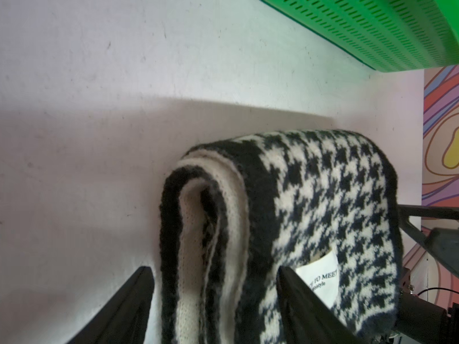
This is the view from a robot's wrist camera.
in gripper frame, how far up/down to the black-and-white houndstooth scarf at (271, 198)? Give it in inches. Up 1.2 inches.
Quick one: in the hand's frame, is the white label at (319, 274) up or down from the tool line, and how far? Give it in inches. Down 1.5 inches.
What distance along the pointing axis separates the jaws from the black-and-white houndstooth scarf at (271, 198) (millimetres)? 19 millimetres.
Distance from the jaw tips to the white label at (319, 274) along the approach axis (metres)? 0.030 metres.
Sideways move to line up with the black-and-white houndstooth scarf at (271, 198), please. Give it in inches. Right 1.2 inches.
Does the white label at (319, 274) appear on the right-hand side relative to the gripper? Yes.
